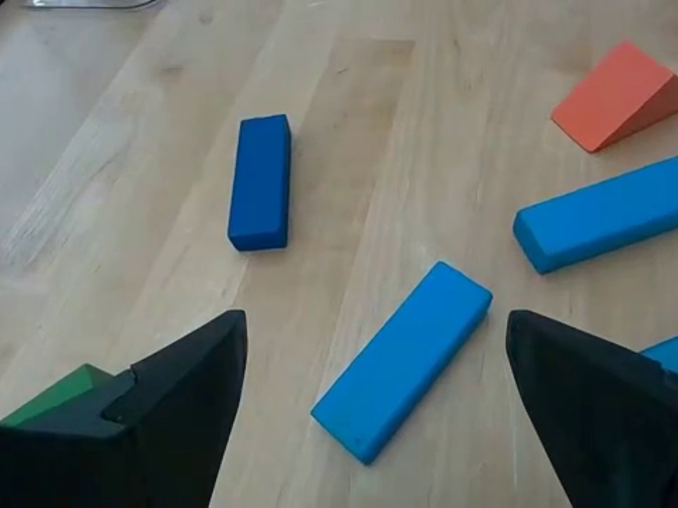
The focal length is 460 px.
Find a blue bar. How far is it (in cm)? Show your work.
Position in the image: (403, 361)
Edge pixels: (338, 440), (466, 277)
Span in the image = sqrt((466 - 338)**2 + (440 - 277)**2) = 207 px
Real span ~ 7.5 cm
Depth = focal length * real span / span in the image = 460 * 7.5 / 207 = 16.7 cm
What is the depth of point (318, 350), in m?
0.183
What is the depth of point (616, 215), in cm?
17.5
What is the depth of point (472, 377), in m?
0.168
